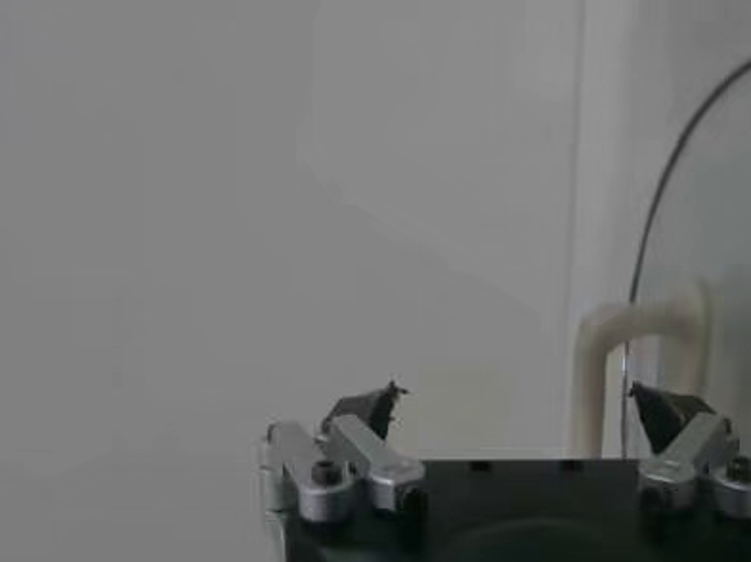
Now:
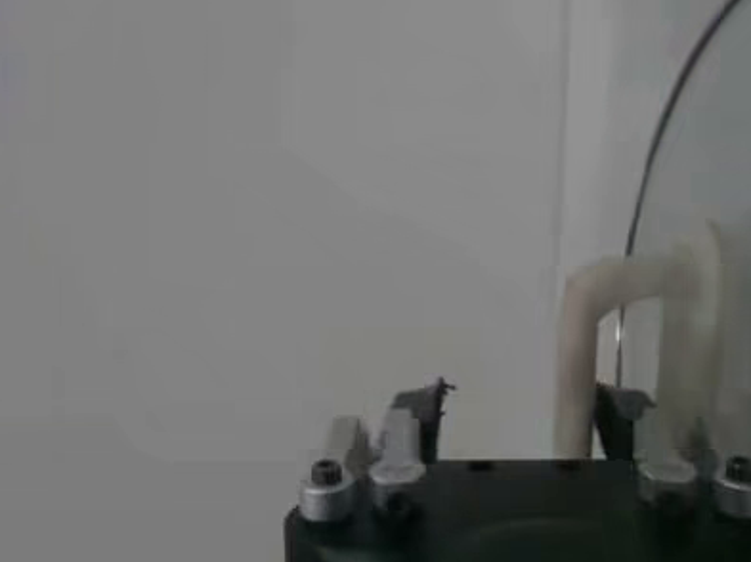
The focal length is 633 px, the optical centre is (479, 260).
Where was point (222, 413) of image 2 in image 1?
[260, 424]
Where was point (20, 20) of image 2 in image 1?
[92, 70]
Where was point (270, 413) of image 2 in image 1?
[303, 425]
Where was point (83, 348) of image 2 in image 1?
[138, 363]
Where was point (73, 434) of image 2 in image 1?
[127, 441]
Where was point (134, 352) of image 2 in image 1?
[183, 368]
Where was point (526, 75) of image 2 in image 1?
[540, 120]
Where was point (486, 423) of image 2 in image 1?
[499, 437]
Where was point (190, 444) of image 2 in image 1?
[230, 452]
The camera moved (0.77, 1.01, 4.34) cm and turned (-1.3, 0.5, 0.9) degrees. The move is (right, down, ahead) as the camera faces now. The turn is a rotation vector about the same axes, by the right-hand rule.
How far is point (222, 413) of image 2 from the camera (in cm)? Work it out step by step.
Same point in image 1: (260, 424)
Lens distortion: small
With the camera's turn undone = (260, 424) rotated by (1.3, -0.5, -0.9) degrees = (258, 413)
Shift in x = 258 - 222 = 36 px
Pixels from centre = 258 - 479 = -221 px
Depth = (focal length * move right - pixels from centre * move ahead) / shift = (633 * 0.77 - (-221) * 4.34) / 36 = (487.41 - (-959.14)) / 36 = 1446.55 / 36 = 40.2 cm
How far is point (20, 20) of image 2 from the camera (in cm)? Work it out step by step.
Same point in image 1: (92, 70)
Lens distortion: small
With the camera's turn undone = (92, 70) rotated by (1.3, -0.5, -0.9) degrees = (79, 59)
Shift in x = 79 - 20 = 59 px
Pixels from centre = 79 - 479 = -400 px
Depth = (focal length * move right - pixels from centre * move ahead) / shift = (633 * 0.77 - (-400) * 4.34) / 59 = (487.41 - (-1736)) / 59 = 2223.41 / 59 = 37.7 cm
